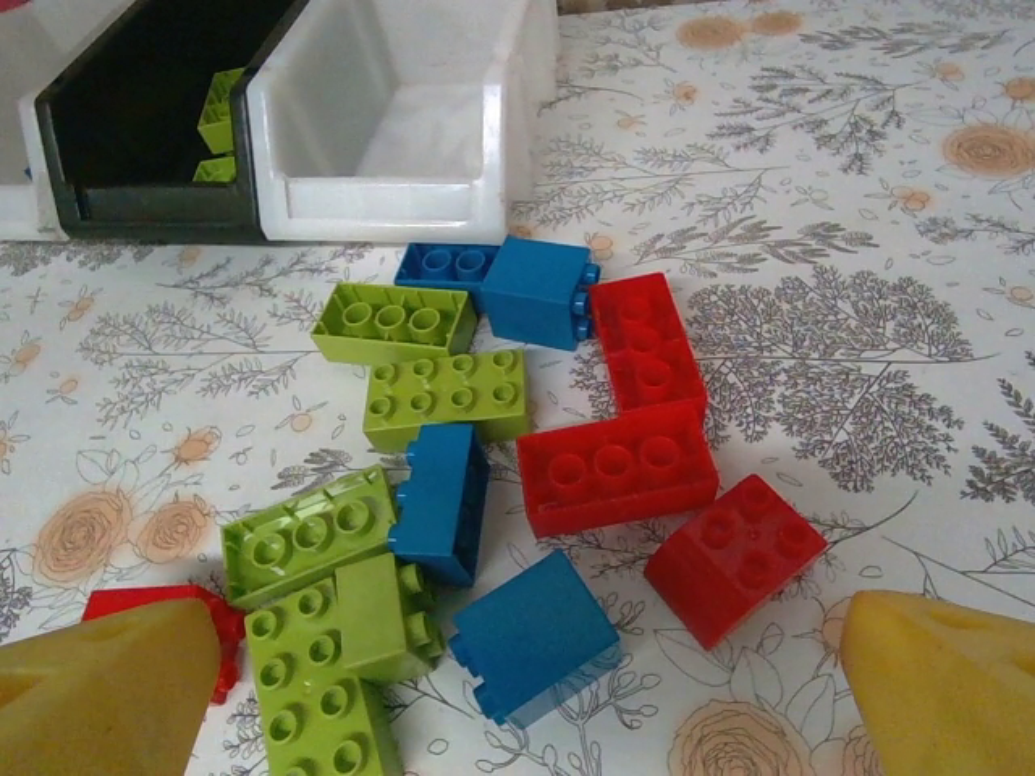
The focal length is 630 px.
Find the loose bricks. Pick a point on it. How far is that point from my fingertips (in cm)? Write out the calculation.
Where the fingertips would meet: pixel (530, 628), depth ≈ 9.3 cm
Loose bricks: pixel (437, 501), depth ≈ 20.6 cm
Ahead = object depth - fingertip depth = 20.6 - 9.3 = 11.3 cm
Right of the fingertips ≈ -2.9 cm
Down from the fingertips ≈ 0.2 cm
Total distance = √(ahead² + right² + down²) = √(11.3² + (-2.9)² + 0.2²) = 11.7 cm
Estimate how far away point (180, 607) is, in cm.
8.6
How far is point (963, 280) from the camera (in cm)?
26.2
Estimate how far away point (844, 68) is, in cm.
35.7
